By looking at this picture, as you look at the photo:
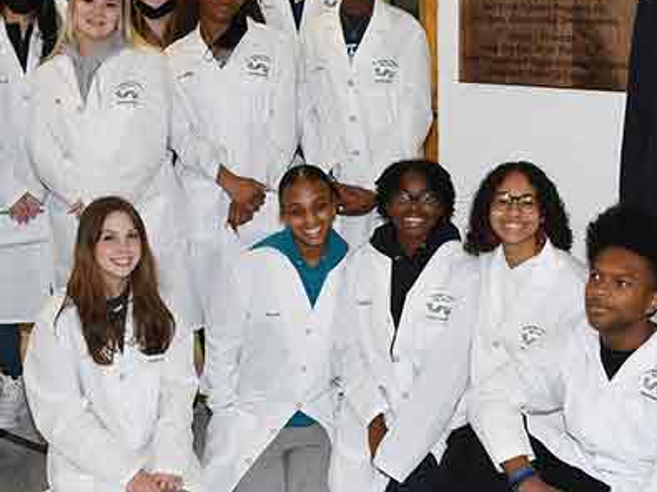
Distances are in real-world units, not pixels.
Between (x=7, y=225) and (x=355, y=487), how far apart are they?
165 centimetres

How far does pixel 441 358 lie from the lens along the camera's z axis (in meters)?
3.03

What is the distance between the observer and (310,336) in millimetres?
3315

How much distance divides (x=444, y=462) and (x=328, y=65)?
4.41ft

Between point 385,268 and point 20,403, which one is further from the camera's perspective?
point 20,403

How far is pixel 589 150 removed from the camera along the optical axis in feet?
12.3

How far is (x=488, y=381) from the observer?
2898mm

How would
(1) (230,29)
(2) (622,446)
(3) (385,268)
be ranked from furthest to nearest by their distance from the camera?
(1) (230,29), (3) (385,268), (2) (622,446)

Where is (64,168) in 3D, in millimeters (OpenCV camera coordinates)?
(-814, -239, 3748)

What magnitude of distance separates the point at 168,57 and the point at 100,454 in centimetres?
136

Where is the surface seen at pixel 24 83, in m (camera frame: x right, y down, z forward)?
(-0.98, -0.52, 3.89)

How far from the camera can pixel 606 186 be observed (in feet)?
12.3

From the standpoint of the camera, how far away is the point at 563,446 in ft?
9.30

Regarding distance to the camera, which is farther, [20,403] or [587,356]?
[20,403]

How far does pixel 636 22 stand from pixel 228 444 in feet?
4.98

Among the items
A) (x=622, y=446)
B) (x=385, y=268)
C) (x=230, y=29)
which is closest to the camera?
(x=622, y=446)

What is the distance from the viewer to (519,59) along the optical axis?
12.6 ft

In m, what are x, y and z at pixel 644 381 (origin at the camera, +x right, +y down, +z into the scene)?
(0.66, 0.28, 2.62)

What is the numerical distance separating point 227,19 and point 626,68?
122cm

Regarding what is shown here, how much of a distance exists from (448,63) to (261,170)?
0.71 meters

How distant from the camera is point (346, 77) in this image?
3.76 m

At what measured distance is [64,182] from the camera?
148 inches
